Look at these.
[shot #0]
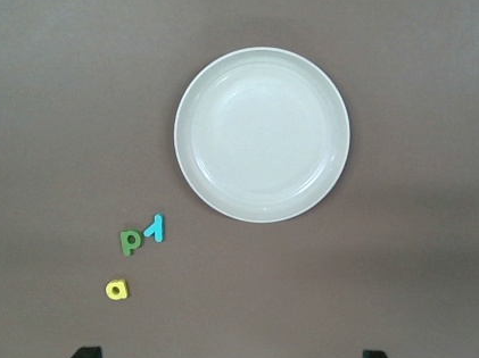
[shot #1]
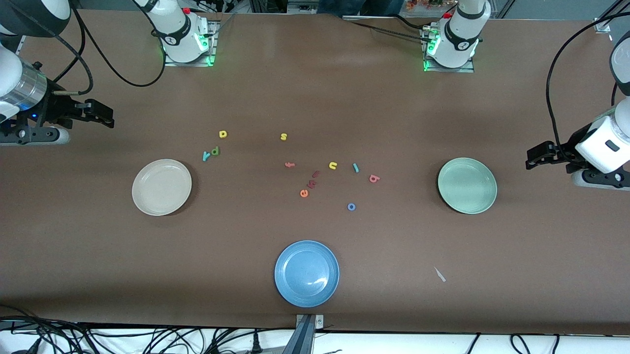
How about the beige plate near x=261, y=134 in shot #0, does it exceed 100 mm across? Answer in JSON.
{"answer": true}
